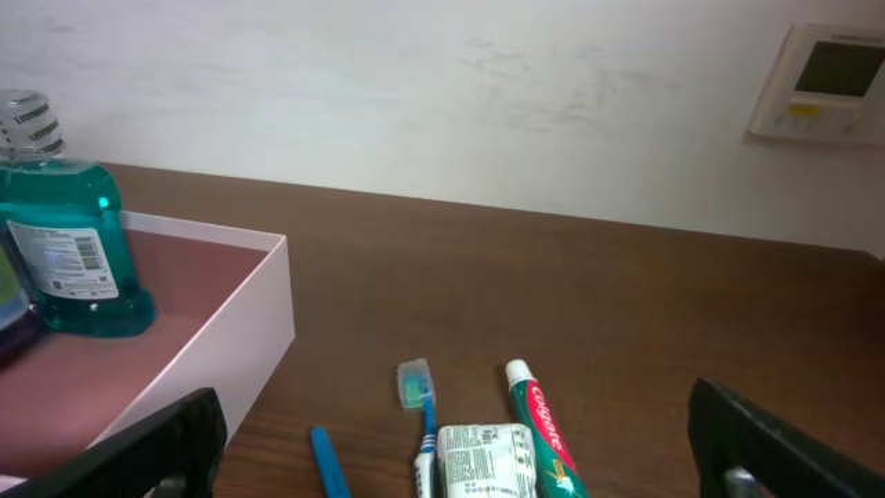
Query: Which side of the blue mouthwash bottle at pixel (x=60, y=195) is the red-and-green toothpaste tube on in the image, left or right?
Options: left | right
Result: right
Query: Direction in the image for moving the blue mouthwash bottle to the red-and-green toothpaste tube? Answer up or down.
Options: up | down
Result: down
